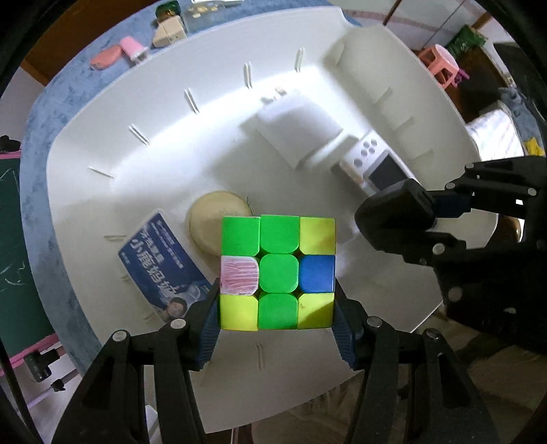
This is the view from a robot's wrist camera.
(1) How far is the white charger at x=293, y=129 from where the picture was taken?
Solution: Approx. 15 cm
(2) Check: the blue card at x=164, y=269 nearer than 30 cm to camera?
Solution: Yes
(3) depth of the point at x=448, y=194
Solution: Approx. 9 cm
